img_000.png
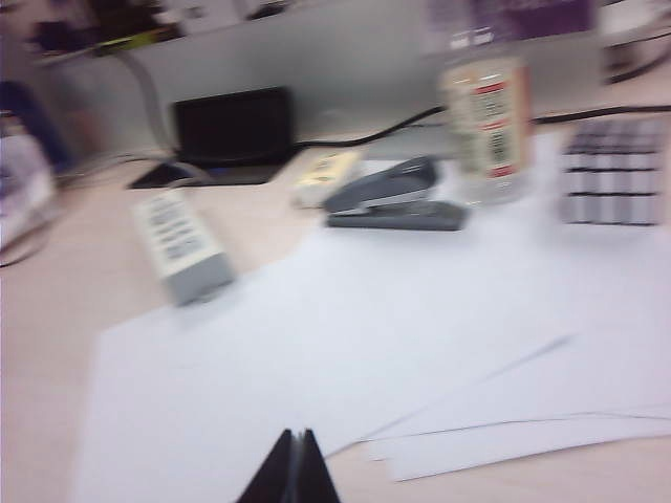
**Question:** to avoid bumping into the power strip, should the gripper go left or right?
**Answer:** right

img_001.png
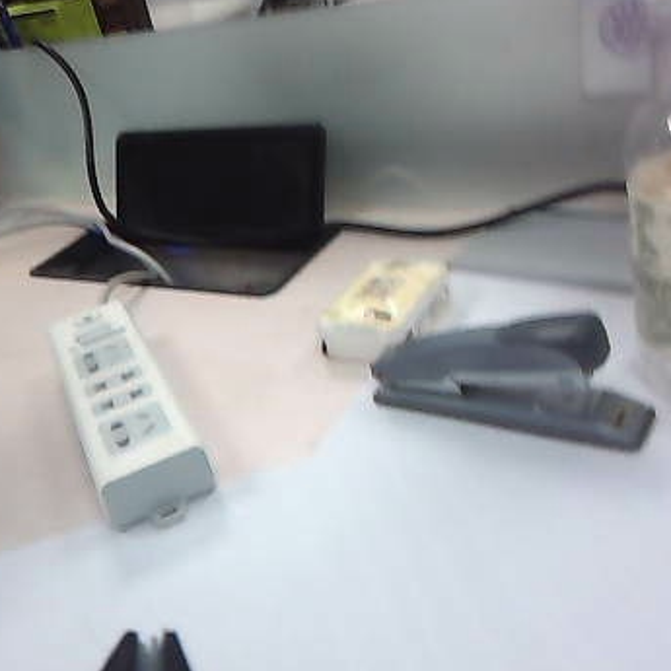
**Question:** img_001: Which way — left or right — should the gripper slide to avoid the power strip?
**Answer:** right

